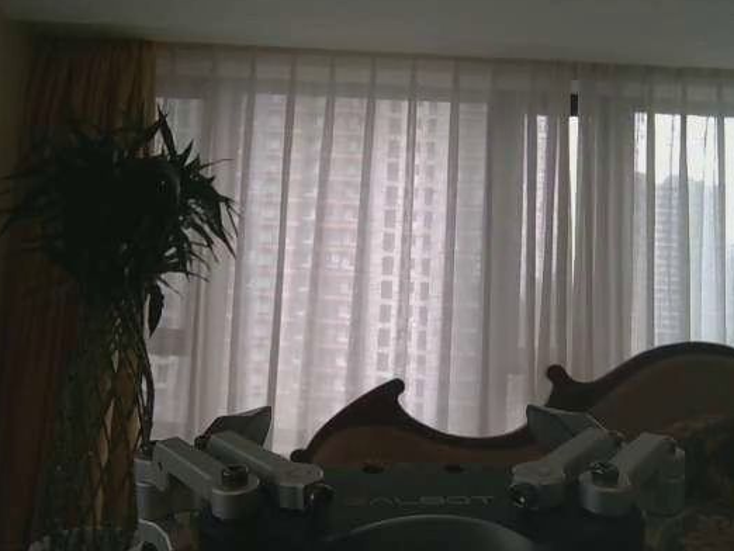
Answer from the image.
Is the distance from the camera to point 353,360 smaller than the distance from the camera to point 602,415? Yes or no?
No
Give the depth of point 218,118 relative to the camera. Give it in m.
2.61 metres
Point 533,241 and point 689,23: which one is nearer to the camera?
Point 689,23
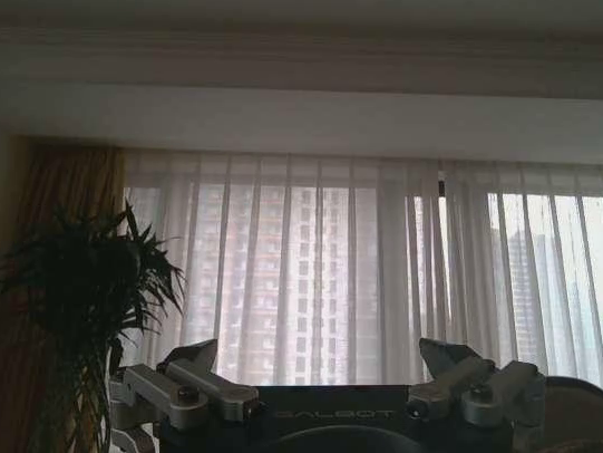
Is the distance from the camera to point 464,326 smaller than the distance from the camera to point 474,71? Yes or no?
No
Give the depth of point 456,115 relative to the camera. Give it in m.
2.10 metres
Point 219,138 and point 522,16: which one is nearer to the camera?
Point 522,16
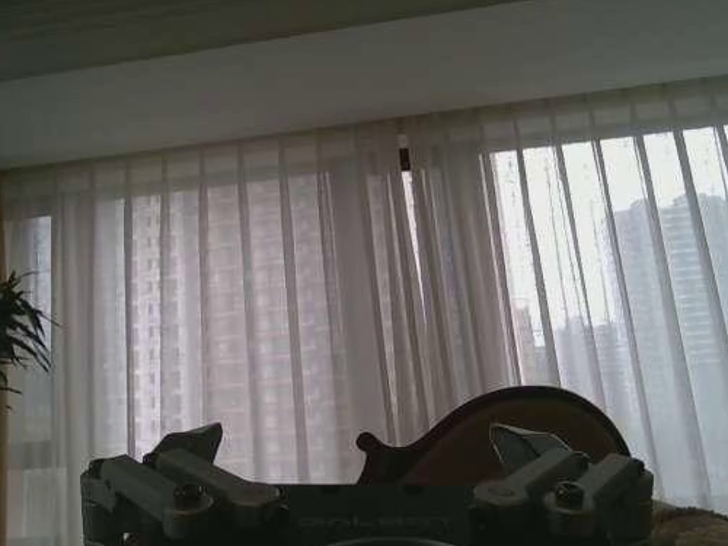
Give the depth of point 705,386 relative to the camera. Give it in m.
2.37 metres
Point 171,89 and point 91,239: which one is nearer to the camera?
Point 171,89
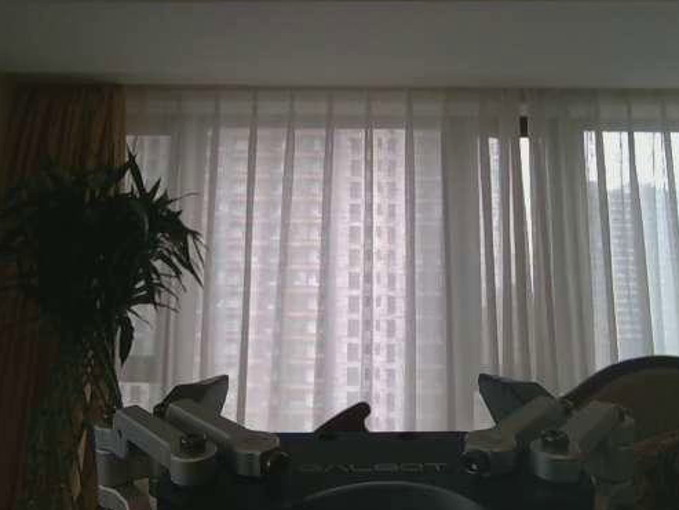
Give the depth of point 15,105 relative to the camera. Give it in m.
2.53 metres
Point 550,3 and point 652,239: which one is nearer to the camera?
Point 550,3
